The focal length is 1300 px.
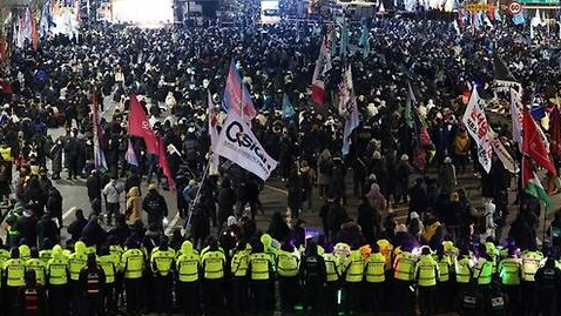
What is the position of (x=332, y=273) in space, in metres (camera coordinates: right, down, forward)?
(0.84, 1.86, 20.93)

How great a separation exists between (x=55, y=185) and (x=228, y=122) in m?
10.7

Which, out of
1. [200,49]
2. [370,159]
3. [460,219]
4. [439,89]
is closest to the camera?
[460,219]

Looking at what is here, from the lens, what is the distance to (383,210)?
29457mm

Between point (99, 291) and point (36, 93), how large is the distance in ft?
101

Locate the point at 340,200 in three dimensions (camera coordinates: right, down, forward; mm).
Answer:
(1368, 956, 29348)

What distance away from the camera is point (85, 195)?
3230 centimetres

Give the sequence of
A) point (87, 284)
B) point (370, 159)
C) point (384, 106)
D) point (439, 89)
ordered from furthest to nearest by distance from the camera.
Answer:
point (439, 89)
point (384, 106)
point (370, 159)
point (87, 284)

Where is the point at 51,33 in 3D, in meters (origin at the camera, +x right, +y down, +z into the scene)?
(-12.31, -6.68, 69.97)

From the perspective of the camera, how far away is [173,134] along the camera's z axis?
33.1m

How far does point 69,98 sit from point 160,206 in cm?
1884

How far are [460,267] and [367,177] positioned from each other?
395 inches

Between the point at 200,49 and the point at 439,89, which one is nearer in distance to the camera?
the point at 439,89

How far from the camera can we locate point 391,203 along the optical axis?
30971mm

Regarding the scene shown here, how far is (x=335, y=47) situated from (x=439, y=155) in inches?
1178

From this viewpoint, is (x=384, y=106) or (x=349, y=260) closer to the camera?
(x=349, y=260)

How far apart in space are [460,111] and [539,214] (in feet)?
45.0

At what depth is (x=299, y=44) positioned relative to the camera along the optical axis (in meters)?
70.0

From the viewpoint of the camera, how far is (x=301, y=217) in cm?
2977

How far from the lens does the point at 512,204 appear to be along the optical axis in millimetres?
31043

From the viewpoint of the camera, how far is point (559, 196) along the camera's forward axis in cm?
3290

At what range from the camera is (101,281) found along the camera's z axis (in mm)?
20039

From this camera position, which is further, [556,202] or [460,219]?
[556,202]
